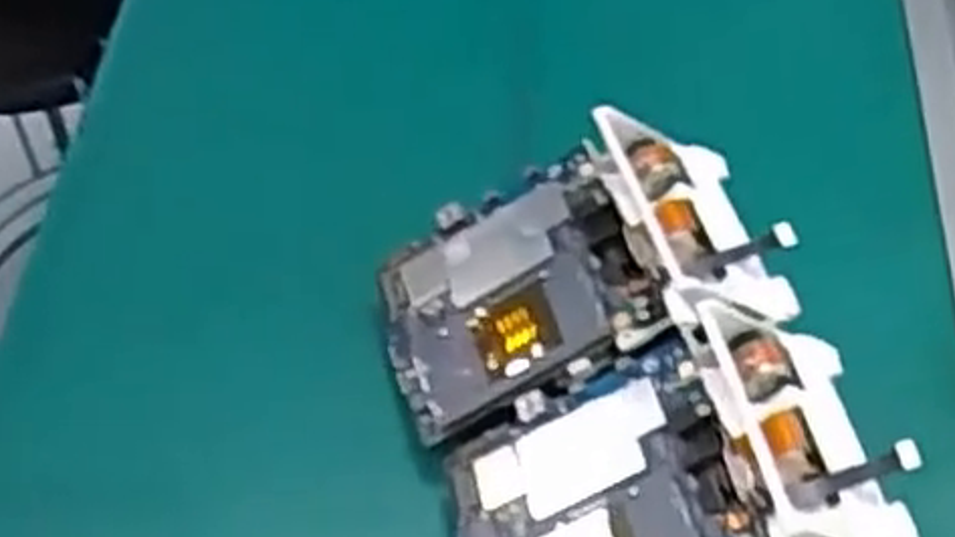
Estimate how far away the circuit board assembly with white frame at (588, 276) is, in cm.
42.1
